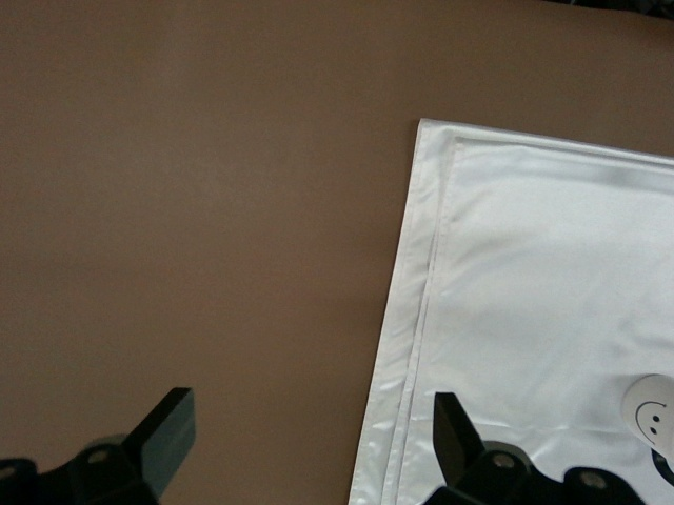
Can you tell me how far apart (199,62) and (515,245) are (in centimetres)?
42.9

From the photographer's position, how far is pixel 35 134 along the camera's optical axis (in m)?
0.466

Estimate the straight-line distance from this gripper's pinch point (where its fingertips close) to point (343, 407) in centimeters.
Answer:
37.3

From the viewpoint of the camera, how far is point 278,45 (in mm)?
463

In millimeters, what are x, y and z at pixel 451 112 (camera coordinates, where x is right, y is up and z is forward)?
(130, 170, 476)

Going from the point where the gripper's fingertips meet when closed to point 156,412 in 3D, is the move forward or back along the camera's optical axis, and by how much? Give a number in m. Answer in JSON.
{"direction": "back", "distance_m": 0.035}

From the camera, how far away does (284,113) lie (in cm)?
47.2

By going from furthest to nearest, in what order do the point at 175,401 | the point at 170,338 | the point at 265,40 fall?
the point at 170,338 → the point at 265,40 → the point at 175,401

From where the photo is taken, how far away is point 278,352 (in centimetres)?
50.4

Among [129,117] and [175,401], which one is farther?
[129,117]

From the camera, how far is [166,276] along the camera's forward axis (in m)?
0.489

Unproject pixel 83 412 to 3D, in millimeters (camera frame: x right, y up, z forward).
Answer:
(-321, -195, 506)

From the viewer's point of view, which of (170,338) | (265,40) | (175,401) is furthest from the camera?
(170,338)

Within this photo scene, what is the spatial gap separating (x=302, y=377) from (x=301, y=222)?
19.2cm

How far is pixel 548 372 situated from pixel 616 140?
0.973 feet

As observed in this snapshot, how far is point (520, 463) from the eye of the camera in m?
0.105

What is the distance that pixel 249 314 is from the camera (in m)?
0.497

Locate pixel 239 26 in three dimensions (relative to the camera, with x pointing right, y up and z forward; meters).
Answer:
(-0.114, 0.261, 0.459)

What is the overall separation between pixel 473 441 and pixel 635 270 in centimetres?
50.9

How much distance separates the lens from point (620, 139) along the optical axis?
0.484 m

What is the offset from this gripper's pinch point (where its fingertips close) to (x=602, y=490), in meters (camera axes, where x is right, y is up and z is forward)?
(0.070, 0.009, -0.072)

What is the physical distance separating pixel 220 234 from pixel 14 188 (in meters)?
0.244

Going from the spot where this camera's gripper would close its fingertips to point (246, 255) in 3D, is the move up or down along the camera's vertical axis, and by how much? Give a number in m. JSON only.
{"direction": "up", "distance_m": 0.065}

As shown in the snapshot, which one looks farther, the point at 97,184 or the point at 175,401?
the point at 97,184

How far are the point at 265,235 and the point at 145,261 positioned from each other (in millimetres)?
147

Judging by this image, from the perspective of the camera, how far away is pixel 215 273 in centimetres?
49.0
